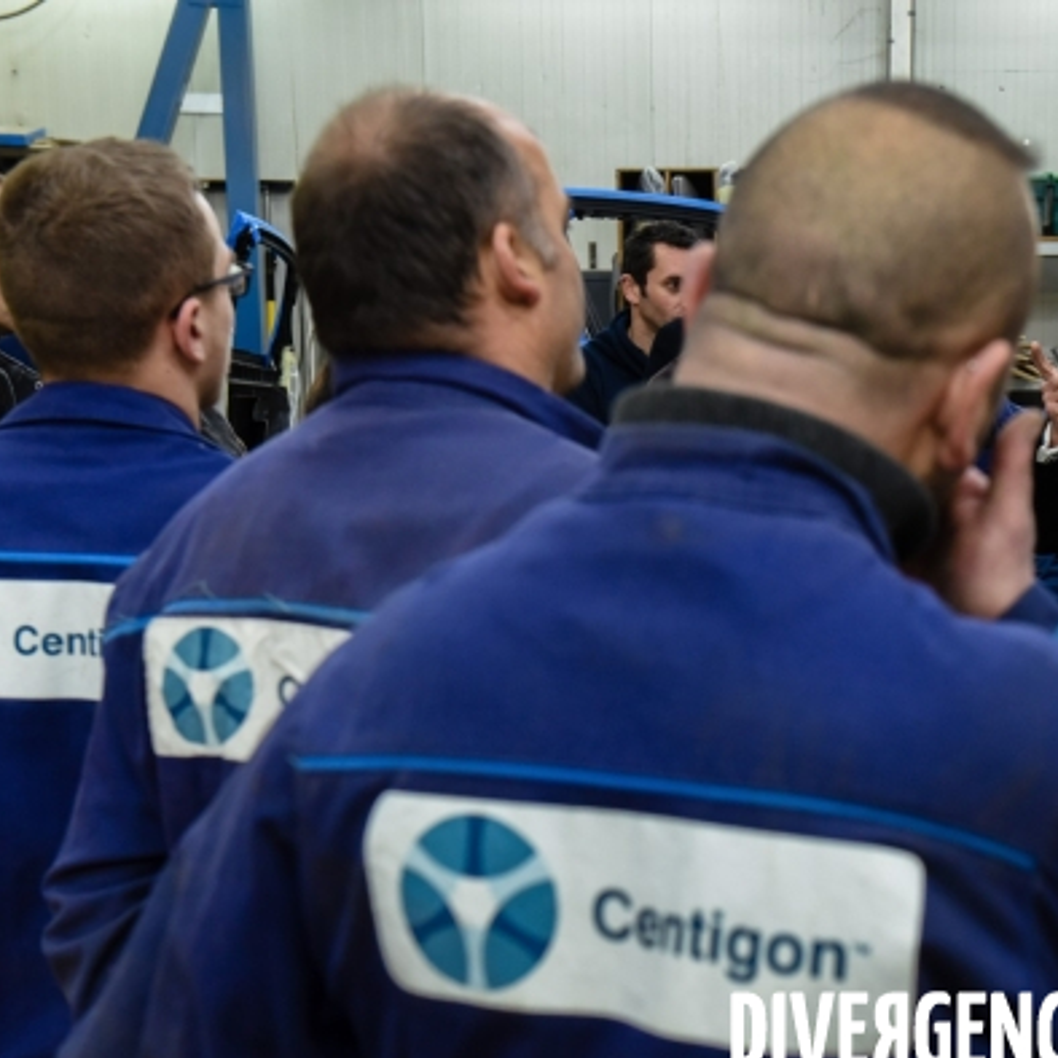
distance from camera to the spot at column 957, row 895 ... 1.44 meters
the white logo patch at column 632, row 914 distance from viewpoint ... 1.47 meters
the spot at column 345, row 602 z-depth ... 1.88 meters
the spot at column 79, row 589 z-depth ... 2.36 meters
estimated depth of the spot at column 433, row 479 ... 1.89 meters
